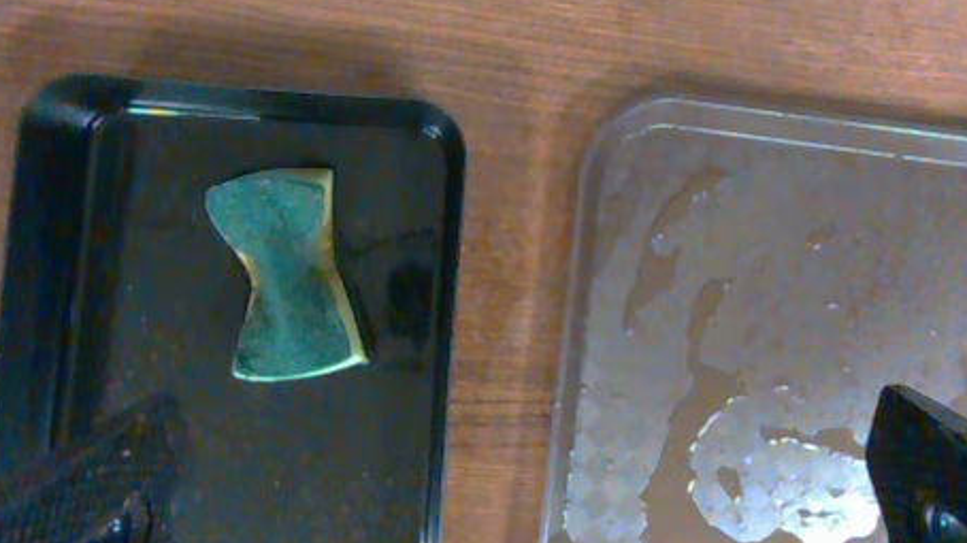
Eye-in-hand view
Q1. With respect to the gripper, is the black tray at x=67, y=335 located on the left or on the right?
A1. left

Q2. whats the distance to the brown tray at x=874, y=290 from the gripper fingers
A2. The fingertips are 31.8 cm from the brown tray at x=874, y=290.

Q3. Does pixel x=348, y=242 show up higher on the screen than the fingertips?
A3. Yes.

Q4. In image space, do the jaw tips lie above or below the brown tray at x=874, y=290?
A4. In the picture, the jaw tips are below the brown tray at x=874, y=290.

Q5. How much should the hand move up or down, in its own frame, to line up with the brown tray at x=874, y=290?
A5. The up/down move of the end effector in its own frame that lines it up with the brown tray at x=874, y=290 is 13.5 cm down.

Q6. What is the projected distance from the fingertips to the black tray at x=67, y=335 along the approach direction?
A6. 18.1 cm from the fingertips.

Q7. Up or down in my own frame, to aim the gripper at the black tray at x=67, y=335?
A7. In the gripper's own frame, pointing straight at the black tray at x=67, y=335 requires the gripper to move down.

